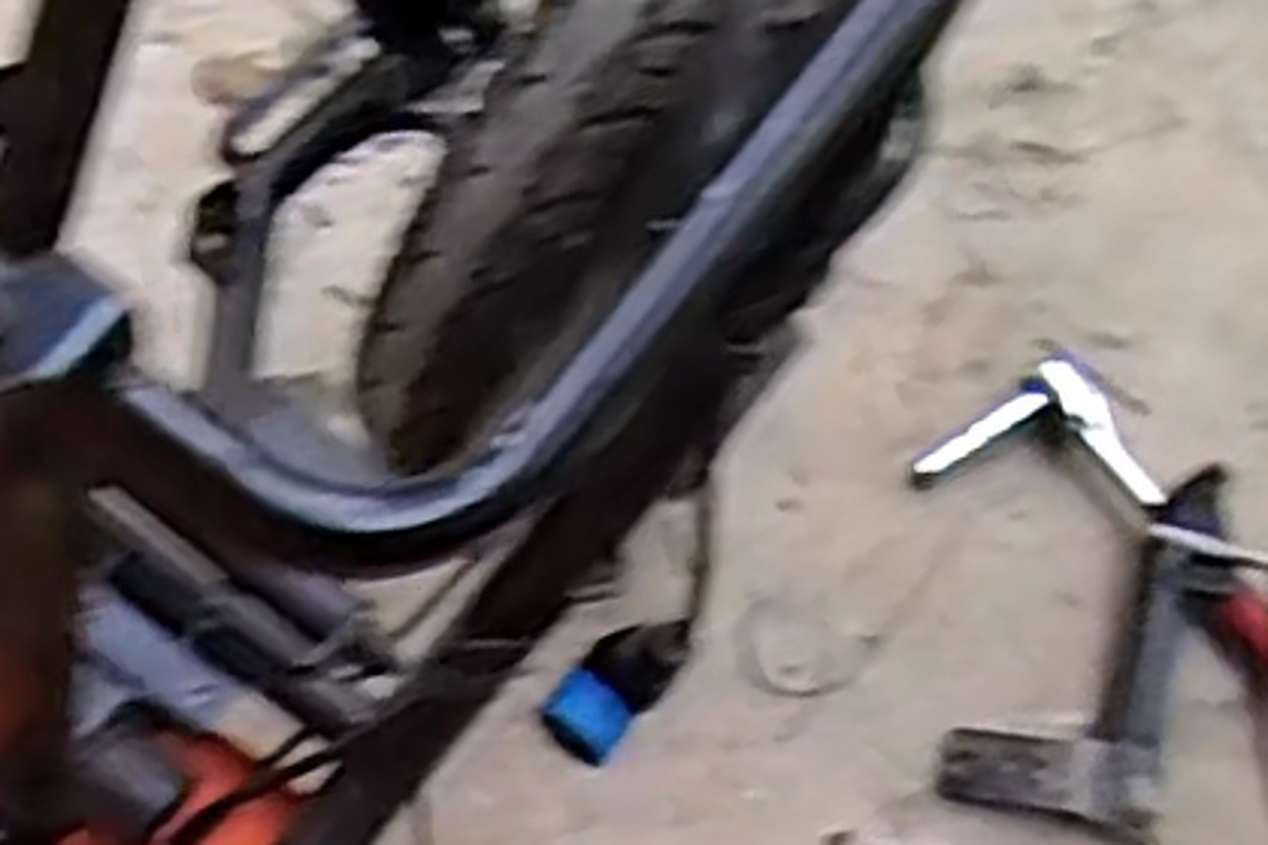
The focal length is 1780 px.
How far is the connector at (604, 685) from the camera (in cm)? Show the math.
Edge pixels: (676, 620), (565, 753)
Actual size ≈ 5.7 cm
Apparent size = √((676 - 565)² + (753 - 620)²) = 173 px
Distance = focal length · actual size / apparent size = 1780 · 5.7 / 173 = 58.6 cm
